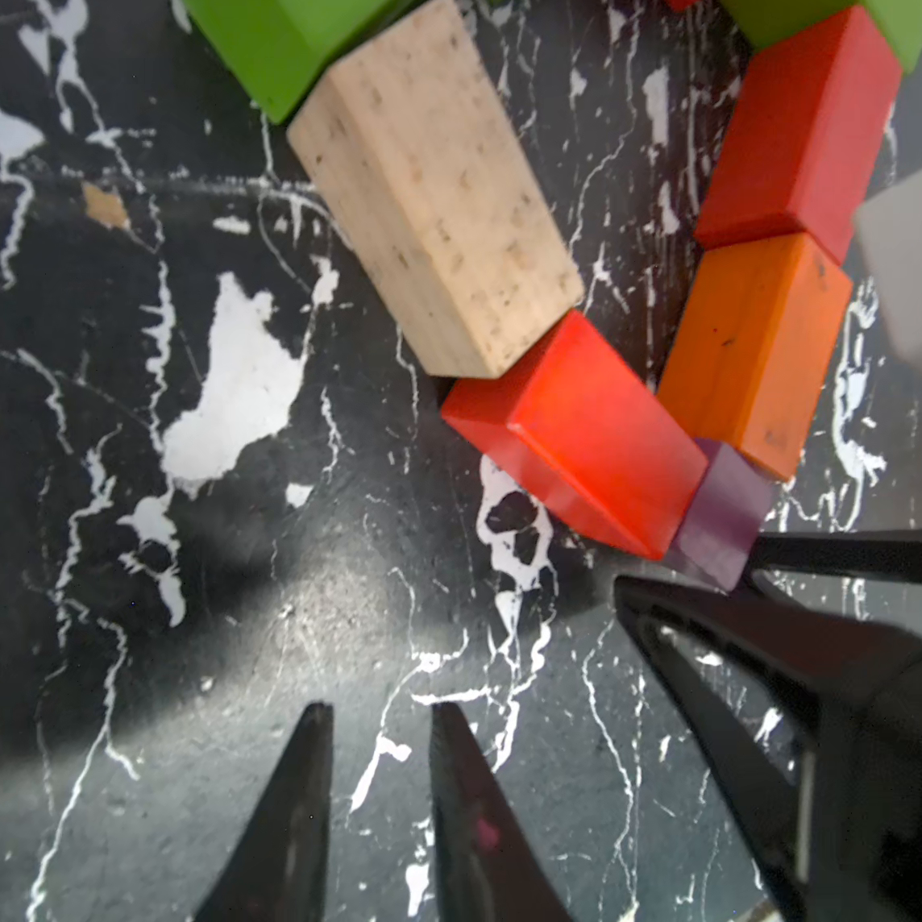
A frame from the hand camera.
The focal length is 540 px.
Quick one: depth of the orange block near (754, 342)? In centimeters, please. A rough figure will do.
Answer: 14 centimeters
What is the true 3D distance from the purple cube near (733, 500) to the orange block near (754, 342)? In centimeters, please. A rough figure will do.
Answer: 4 centimeters
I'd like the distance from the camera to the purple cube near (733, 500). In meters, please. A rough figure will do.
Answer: 0.14 meters
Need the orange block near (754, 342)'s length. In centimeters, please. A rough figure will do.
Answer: 5 centimeters
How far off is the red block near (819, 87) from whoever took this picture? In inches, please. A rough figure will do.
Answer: 6 inches
